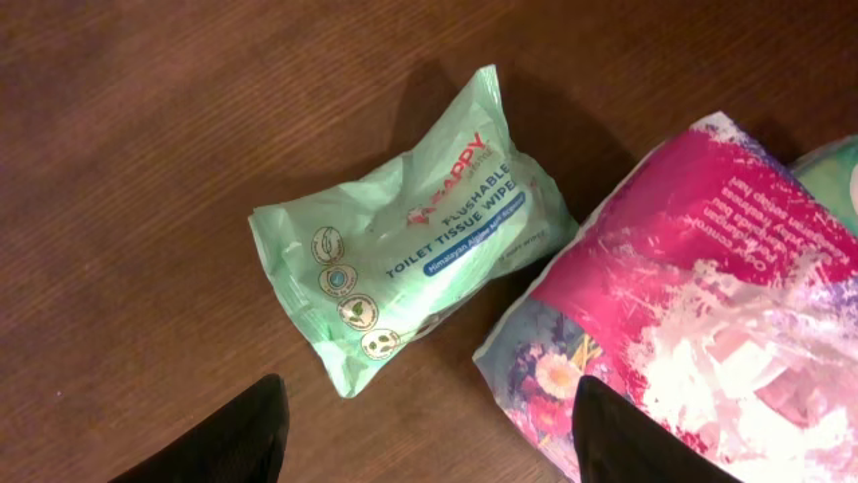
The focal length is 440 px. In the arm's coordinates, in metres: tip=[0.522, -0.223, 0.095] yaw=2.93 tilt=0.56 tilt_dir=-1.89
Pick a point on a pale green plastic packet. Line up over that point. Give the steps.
Pale green plastic packet: at (385, 247)
Going straight down, the gripper lands at: (412, 347)
Error right in the picture ≈ -0.012 m
Error up in the picture ≈ 0.039 m
Picture right, in the arm's axes = (cos(yaw), sin(yaw)) = (cos(2.93), sin(2.93)) = (-0.978, 0.210)
Picture up, in the arm's axes = (-sin(yaw), cos(yaw)) = (-0.210, -0.978)
Move = error right × picture right + error up × picture up = -0.012 × (-0.978, 0.210) + 0.039 × (-0.210, -0.978) = (0.004, -0.041) m
Target = tip + move = (0.522, -0.223) + (0.004, -0.041) = (0.526, -0.264) m
Distance to move = √(0.004² + (-0.041)²) = 0.041 m
Lined up to begin with (within 0.02 m)? 0.041 ≥ 0.02, so no
